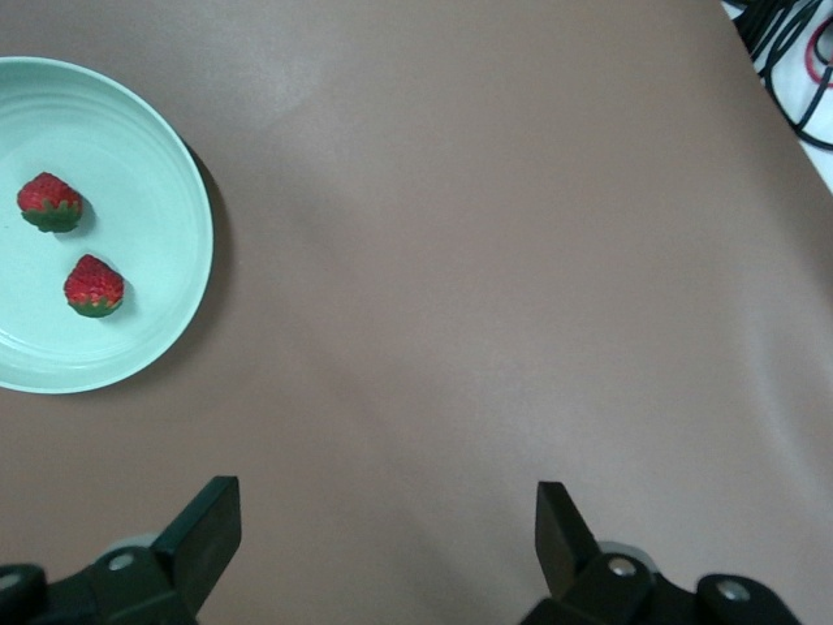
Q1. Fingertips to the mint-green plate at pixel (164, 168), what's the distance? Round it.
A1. ~27cm.

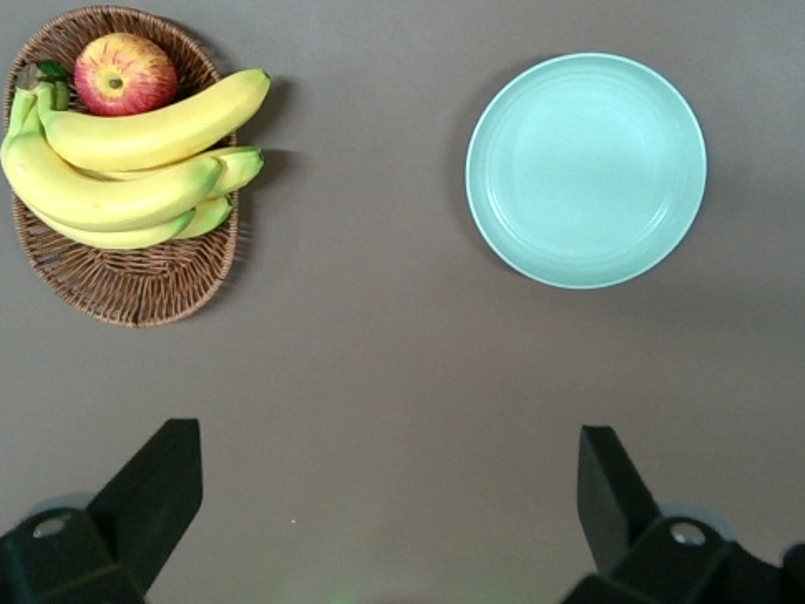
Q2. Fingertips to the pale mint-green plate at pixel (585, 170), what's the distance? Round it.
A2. ~43cm.

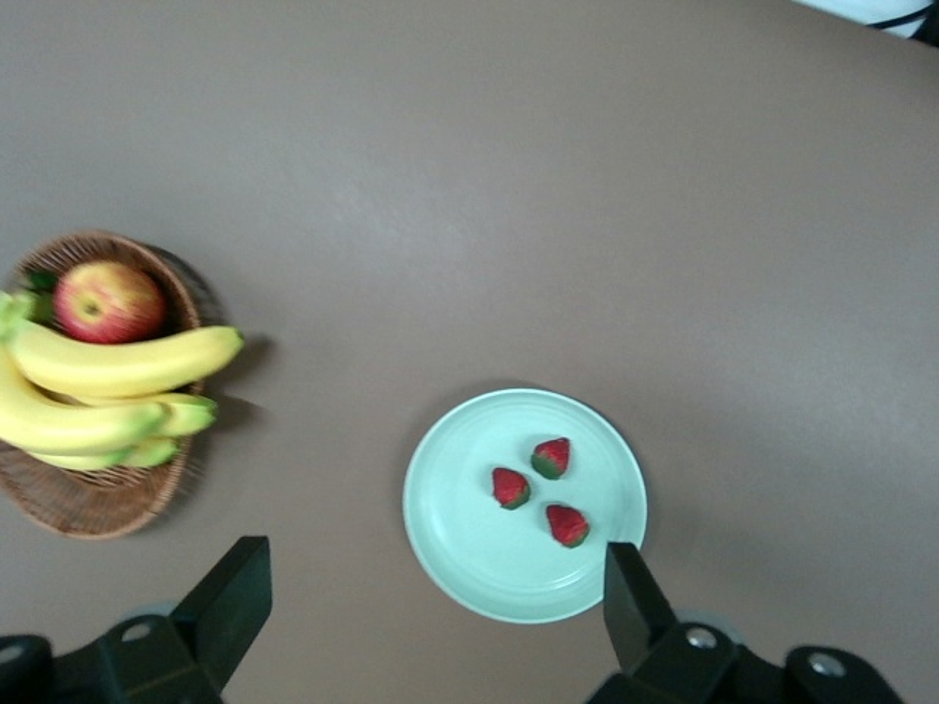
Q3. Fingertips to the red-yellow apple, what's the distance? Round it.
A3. ~41cm.

